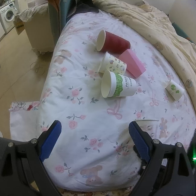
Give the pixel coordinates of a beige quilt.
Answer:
[162, 30]

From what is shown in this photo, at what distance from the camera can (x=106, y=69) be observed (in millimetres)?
244

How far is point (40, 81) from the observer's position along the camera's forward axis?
28.30 inches

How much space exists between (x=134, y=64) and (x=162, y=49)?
13.29 inches

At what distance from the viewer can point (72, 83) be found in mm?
240

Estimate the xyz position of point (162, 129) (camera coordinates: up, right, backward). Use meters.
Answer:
(-0.112, 0.226, -0.254)

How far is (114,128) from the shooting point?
22.6 cm

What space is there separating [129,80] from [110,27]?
385 millimetres

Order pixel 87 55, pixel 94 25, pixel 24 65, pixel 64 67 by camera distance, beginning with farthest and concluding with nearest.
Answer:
pixel 24 65 > pixel 94 25 > pixel 87 55 > pixel 64 67

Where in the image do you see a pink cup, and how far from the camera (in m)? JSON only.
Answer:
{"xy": [133, 63], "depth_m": 0.276}

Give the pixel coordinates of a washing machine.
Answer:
[8,14]

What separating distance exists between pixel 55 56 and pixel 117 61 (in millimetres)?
205

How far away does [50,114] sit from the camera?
0.634ft

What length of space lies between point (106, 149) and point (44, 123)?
0.522 feet

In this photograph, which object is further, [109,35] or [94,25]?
[94,25]

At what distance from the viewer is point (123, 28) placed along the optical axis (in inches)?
17.41

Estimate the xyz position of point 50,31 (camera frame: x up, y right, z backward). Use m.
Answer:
(0.501, -0.359, -0.500)

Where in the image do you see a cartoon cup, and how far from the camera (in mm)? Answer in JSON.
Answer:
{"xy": [112, 64], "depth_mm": 239}

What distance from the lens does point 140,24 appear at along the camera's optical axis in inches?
16.58

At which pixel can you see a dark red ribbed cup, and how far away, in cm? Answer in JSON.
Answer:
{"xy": [112, 42], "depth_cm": 27.1}

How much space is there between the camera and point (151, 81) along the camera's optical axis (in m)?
0.33

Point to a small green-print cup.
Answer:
[175,89]

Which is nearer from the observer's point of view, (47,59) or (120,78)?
(120,78)
